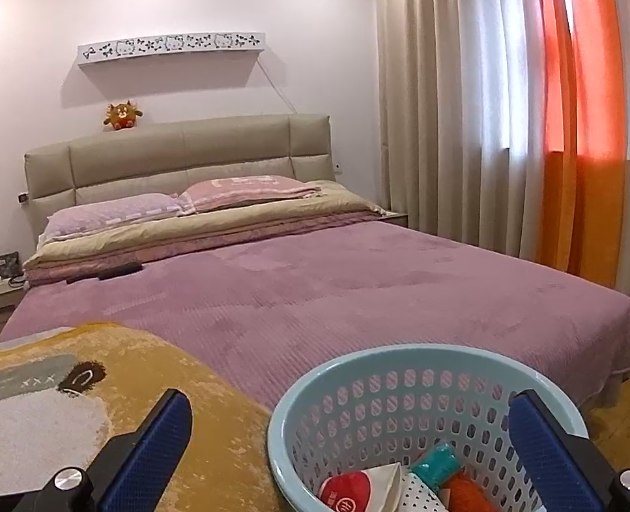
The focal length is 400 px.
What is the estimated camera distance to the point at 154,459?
0.09m

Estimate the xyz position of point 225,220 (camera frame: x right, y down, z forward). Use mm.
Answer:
(-400, -162, 1757)

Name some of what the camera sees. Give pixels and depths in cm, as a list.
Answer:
- basket (423,490): 35.0 cm

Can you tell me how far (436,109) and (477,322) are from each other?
5.917ft

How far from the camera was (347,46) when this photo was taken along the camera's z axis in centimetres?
265.7

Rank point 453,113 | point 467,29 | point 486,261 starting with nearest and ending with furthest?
point 486,261 < point 467,29 < point 453,113

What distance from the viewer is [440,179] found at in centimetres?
228.3

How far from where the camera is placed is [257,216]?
1.82 meters

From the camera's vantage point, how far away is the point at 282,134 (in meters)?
2.44

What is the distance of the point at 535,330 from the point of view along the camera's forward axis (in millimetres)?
786

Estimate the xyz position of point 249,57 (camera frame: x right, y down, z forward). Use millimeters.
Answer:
(-448, -1303, 2389)

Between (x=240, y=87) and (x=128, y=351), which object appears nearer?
(x=128, y=351)

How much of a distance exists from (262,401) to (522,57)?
6.263 ft

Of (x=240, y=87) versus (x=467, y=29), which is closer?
(x=467, y=29)

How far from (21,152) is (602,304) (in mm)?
2849

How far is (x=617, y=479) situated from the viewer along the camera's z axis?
2.26 inches

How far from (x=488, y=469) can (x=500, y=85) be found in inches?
77.20

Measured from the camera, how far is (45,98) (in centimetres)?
188.8
